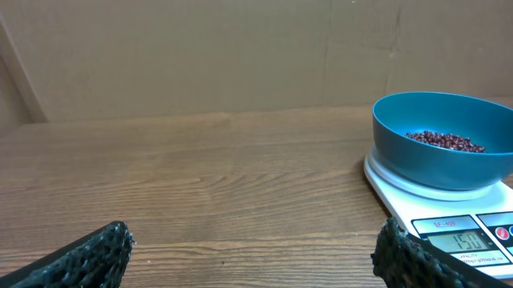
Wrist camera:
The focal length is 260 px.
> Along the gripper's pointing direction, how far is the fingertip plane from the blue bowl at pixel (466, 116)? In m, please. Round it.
0.27 m
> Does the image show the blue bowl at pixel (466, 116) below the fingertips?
no
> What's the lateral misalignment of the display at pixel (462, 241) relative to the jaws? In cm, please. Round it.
right: 21 cm
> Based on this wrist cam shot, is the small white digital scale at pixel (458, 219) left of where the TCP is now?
no
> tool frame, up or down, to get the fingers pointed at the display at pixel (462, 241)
down
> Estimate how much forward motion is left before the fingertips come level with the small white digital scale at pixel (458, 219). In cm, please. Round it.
15 cm
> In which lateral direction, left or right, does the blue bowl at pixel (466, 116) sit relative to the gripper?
right
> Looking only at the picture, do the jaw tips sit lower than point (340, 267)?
no
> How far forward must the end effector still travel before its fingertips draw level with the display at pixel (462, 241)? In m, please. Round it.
0.12 m
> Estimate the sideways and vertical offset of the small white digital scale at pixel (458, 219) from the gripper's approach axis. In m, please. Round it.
right: 0.22 m, down: 0.12 m
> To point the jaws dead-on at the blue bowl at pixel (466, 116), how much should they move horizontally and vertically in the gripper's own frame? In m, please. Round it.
right: 0.29 m, down: 0.05 m
